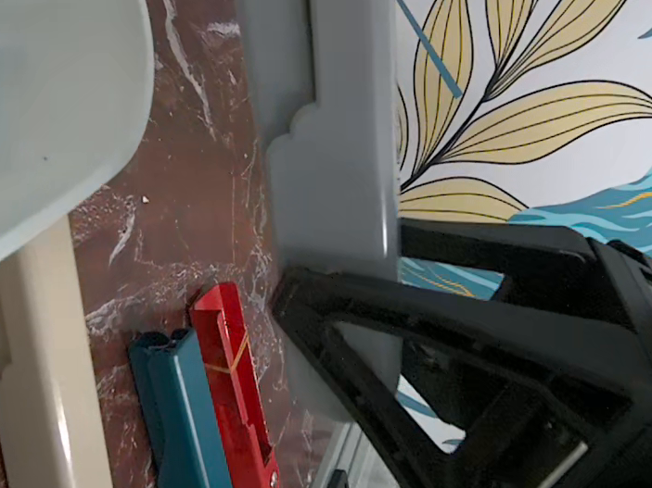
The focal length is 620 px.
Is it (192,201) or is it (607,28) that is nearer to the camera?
(192,201)

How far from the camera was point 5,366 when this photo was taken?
225 millimetres

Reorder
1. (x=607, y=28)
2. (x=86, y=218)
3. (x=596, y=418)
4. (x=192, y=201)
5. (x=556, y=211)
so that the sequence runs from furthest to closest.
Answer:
1. (x=556, y=211)
2. (x=607, y=28)
3. (x=192, y=201)
4. (x=86, y=218)
5. (x=596, y=418)

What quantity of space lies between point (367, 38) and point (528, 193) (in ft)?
2.039

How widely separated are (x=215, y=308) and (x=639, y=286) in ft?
0.892

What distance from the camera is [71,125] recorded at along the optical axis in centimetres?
22.2

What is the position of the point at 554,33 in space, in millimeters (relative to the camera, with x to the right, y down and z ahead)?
(230, -206, 661)

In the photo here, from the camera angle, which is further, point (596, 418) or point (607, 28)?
point (607, 28)

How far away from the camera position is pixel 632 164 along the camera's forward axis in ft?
2.241

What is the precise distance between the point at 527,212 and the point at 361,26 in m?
0.630

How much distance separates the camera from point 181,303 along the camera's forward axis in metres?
0.374

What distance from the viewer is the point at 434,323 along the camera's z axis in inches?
5.89

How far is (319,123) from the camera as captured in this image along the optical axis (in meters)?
0.144

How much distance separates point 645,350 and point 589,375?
1.8cm

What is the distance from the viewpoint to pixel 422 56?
27.56 inches

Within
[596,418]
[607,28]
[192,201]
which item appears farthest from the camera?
[607,28]

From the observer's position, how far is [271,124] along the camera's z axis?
0.149 m

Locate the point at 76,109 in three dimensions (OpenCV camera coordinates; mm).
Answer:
(-96, -48, 226)

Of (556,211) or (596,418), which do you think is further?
(556,211)

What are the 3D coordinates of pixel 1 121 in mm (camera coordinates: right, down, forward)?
(-126, -44, 225)

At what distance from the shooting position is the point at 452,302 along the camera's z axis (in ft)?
0.500

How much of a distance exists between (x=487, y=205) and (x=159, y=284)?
478 millimetres

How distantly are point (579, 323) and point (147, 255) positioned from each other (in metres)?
0.246
